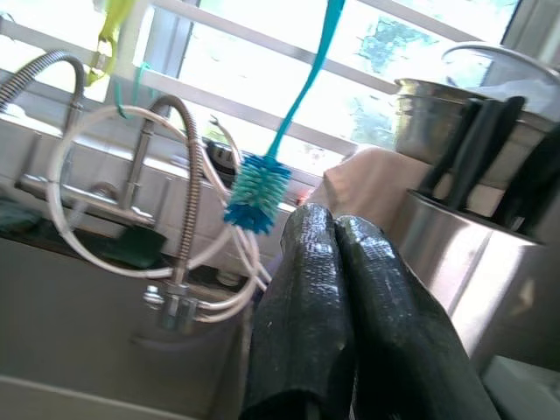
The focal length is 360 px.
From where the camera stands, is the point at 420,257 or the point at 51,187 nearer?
the point at 420,257

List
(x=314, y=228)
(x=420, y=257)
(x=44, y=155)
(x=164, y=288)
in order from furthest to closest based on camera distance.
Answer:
(x=44, y=155)
(x=164, y=288)
(x=420, y=257)
(x=314, y=228)

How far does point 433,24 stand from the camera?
0.569 metres

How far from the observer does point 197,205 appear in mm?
381

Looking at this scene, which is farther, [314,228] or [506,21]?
[506,21]

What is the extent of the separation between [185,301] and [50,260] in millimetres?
237

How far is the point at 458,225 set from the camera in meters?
0.303

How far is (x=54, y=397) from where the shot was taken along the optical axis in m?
0.518

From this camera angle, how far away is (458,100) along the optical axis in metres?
0.371

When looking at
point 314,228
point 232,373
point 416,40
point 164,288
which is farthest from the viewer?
point 416,40

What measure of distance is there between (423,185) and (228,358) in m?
0.344

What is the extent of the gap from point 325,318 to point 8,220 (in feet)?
1.814

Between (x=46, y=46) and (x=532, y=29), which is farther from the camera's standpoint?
(x=532, y=29)

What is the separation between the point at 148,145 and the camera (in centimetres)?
47.2

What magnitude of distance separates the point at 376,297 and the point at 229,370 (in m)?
0.447

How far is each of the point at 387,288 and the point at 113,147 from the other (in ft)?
1.740

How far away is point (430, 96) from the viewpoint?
395mm

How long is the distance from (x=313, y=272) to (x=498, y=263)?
0.305 metres

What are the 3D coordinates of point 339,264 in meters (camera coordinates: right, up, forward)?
(0.012, -0.012, 0.070)

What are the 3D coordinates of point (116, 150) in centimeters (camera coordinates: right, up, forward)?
(-23.8, 8.0, 51.2)

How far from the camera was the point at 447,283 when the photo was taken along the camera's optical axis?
313 mm

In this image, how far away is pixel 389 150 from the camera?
0.420m

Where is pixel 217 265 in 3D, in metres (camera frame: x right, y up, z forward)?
(-0.093, -0.095, 0.541)
